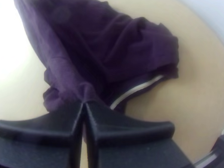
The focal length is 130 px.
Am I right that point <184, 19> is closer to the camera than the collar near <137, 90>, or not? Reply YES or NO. NO
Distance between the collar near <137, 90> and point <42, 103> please approx. 211 mm
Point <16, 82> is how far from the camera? approx. 276 mm
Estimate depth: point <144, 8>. approx. 310 mm
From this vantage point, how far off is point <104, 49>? approx. 253 mm
